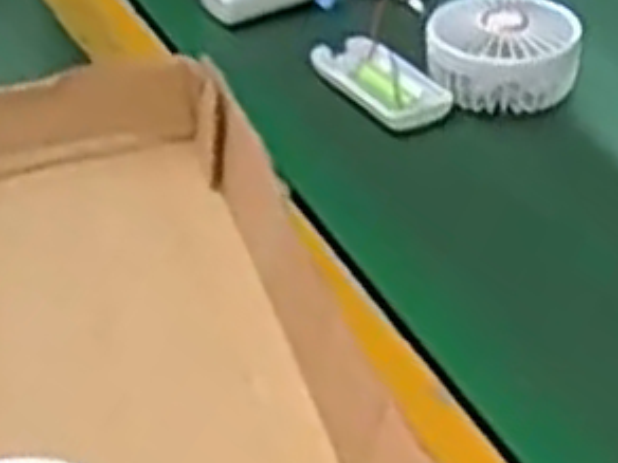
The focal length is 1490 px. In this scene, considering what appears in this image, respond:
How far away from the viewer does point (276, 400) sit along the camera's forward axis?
626 millimetres

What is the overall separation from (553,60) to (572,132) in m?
0.04

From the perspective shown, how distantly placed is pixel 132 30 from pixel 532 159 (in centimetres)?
27.1

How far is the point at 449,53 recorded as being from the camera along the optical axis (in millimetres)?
852

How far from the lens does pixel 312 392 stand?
0.62m

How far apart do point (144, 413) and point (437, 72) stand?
1.018 ft

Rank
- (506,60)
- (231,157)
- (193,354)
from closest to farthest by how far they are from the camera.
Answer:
1. (193,354)
2. (231,157)
3. (506,60)

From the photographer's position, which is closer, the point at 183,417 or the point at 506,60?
the point at 183,417

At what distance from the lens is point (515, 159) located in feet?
2.72

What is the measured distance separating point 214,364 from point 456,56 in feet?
0.91

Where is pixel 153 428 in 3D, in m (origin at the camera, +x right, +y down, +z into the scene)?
(-0.064, 0.081, 0.633)

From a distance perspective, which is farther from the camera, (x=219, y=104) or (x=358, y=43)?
(x=358, y=43)

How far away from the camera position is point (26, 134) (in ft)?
2.59

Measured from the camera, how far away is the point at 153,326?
692 millimetres

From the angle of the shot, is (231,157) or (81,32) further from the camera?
(81,32)

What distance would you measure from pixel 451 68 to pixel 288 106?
99 millimetres

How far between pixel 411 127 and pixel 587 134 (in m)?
0.10

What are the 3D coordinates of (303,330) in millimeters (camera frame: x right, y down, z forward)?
(-2, 43, 648)

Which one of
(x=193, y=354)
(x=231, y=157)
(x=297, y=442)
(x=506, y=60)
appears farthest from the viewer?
(x=506, y=60)

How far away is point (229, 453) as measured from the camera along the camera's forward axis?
0.61 metres

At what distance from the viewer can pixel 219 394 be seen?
641 mm

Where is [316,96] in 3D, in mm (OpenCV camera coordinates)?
(4, -77, 853)

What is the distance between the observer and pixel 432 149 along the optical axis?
0.83 metres
